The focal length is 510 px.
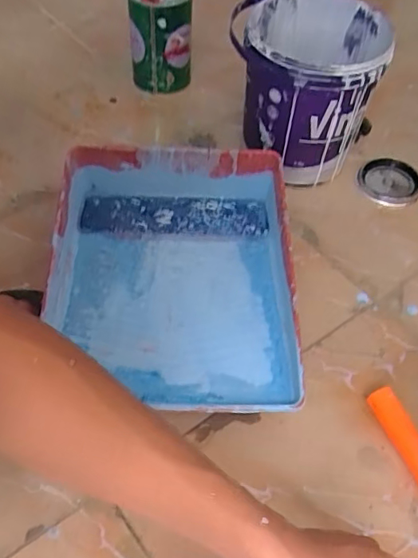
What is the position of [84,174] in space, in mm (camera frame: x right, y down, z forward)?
(-172, -142, 738)

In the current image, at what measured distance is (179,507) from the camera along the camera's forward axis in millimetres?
303

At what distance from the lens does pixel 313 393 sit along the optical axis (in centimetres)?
57.3

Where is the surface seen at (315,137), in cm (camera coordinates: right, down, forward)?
(14.4, -18.8, 72.8)

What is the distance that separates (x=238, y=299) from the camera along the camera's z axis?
62.1 centimetres

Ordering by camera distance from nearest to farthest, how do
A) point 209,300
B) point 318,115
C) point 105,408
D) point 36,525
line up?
point 105,408 < point 36,525 < point 209,300 < point 318,115

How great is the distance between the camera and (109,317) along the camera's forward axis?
585mm

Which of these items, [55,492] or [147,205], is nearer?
[55,492]

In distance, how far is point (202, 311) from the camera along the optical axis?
60.1cm

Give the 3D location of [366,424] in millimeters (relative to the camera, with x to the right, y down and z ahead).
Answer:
(175, 162, 553)

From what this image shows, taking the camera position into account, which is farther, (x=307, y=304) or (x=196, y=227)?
(x=196, y=227)

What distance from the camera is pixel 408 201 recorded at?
0.782 meters

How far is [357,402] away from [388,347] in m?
0.089

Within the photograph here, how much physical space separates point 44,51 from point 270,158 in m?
0.584

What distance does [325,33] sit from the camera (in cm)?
79.1

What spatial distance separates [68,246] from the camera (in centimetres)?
65.1

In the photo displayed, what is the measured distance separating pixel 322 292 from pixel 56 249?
334mm

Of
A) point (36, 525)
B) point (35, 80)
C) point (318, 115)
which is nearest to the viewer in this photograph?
point (36, 525)

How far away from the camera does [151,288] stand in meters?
0.620

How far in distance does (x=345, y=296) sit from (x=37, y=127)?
1.849ft

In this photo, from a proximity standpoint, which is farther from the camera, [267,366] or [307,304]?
[307,304]

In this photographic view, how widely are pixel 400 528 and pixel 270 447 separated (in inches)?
5.85

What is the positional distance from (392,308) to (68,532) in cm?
46.7
